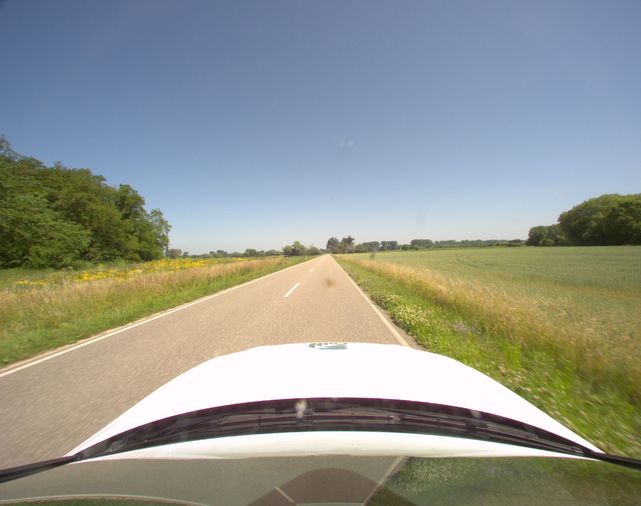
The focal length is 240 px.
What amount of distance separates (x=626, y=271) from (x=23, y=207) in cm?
6088

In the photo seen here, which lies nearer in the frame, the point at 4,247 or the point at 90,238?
the point at 4,247

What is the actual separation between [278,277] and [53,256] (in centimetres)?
3891

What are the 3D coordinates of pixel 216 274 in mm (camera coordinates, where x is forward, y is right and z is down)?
(15195, -6909, 1455)

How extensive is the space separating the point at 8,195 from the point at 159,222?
42299mm

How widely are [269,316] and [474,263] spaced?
28536 mm

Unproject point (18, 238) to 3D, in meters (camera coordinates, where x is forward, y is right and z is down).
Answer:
(33.03, -42.23, -1.85)

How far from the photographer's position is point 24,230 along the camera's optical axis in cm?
3046

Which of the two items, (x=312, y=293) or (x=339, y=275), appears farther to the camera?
(x=339, y=275)

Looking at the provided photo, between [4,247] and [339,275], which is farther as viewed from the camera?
[4,247]

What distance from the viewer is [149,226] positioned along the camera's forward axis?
197 ft

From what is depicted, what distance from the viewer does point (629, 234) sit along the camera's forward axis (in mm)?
73389

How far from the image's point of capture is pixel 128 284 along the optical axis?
33.3 feet

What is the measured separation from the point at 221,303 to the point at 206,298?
1.11 m

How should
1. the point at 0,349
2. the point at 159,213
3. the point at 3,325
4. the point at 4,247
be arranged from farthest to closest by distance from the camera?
the point at 159,213 → the point at 4,247 → the point at 3,325 → the point at 0,349

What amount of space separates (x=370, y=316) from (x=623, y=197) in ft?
406

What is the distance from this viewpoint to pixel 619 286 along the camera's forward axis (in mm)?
12660

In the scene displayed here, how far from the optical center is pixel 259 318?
5.89 metres

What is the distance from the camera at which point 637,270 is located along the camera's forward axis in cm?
1624

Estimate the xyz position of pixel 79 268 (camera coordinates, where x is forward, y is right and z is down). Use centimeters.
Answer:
(4023, -4113, 276)

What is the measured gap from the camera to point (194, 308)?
23.4 feet

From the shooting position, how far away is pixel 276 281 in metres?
13.7

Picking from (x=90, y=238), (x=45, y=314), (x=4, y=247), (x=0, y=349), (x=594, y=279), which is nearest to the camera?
(x=0, y=349)
